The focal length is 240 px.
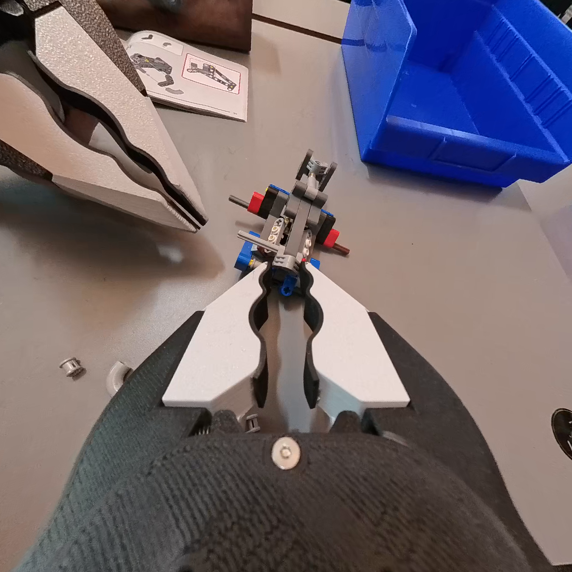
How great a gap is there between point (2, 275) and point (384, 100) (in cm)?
30.3

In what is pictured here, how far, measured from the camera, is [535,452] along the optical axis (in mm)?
162

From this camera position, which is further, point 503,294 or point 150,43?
point 150,43

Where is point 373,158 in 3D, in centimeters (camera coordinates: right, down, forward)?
(9.3, -13.5, 25.4)

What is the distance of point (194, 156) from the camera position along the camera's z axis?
21.6 centimetres

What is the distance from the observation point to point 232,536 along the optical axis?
0.129ft

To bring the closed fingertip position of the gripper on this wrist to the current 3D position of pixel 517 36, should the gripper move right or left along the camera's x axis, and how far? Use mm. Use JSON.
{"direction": "right", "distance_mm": 286}

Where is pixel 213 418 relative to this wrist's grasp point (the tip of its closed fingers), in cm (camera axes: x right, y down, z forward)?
(-1.8, 4.7, -9.4)

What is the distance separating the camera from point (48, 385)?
0.127 m

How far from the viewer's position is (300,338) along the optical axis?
16.4 cm

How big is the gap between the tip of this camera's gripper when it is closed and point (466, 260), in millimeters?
186

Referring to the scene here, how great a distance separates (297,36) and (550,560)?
0.581m

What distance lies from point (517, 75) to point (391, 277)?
0.327 metres

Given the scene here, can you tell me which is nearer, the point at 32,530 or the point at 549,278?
the point at 32,530

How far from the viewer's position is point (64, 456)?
0.383ft

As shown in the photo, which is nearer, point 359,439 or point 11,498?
point 359,439

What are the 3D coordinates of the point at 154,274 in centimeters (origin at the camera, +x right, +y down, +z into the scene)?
(-9.0, -0.8, 16.3)

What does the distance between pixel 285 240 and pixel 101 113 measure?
118 mm

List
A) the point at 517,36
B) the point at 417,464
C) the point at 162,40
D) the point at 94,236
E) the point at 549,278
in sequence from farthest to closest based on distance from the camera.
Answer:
the point at 517,36 > the point at 162,40 > the point at 549,278 > the point at 94,236 > the point at 417,464

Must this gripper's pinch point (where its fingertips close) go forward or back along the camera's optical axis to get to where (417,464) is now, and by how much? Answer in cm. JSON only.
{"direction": "back", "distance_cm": 10.5}

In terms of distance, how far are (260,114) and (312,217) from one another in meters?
0.174

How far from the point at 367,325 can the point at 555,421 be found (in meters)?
0.205

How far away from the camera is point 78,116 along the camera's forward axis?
0.141 metres

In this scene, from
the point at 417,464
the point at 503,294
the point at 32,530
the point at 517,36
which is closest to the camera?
the point at 417,464

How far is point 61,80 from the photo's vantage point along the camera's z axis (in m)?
0.106

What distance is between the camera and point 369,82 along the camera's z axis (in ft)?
0.805

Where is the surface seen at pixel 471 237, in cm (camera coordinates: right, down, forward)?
(18.7, -4.8, 24.2)
